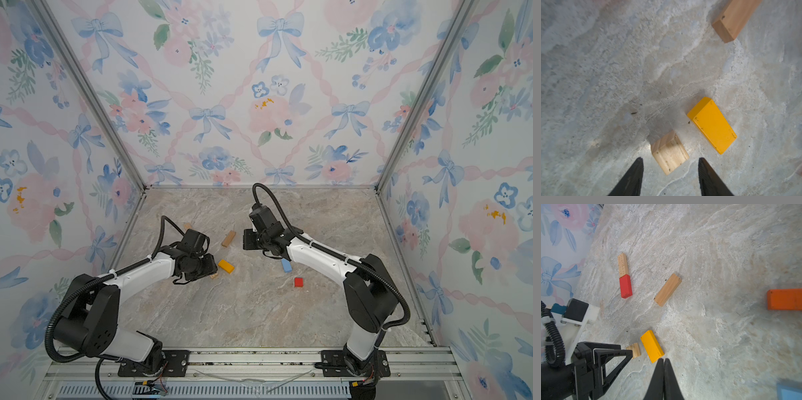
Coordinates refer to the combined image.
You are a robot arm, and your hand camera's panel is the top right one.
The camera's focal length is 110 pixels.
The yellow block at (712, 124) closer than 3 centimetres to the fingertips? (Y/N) N
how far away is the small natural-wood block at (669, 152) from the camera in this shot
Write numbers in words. eleven centimetres
